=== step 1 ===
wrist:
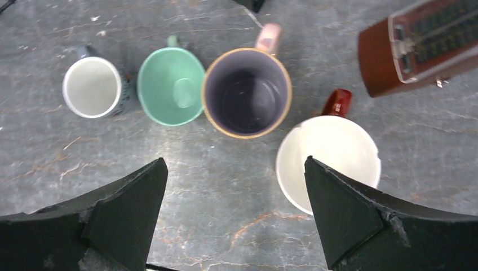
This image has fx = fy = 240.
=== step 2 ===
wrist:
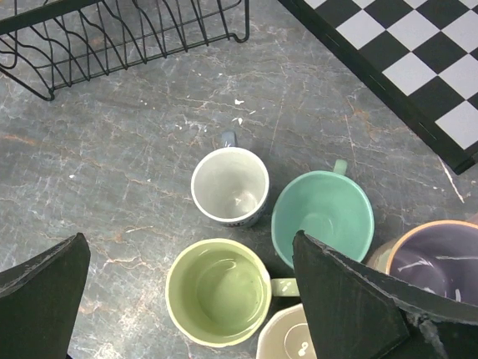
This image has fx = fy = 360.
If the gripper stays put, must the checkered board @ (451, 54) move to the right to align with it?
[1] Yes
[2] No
[2] No

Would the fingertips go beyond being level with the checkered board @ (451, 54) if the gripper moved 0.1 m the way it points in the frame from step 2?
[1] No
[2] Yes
[1] No

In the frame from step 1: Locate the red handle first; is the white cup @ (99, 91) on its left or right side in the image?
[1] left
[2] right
[1] left

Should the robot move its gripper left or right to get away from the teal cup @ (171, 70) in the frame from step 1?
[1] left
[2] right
[2] right

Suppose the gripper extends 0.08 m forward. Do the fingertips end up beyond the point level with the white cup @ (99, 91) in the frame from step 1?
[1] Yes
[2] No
[2] No

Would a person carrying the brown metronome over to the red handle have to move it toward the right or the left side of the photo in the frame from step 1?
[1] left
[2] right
[1] left

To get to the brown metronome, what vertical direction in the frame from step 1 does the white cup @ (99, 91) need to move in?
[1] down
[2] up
[2] up

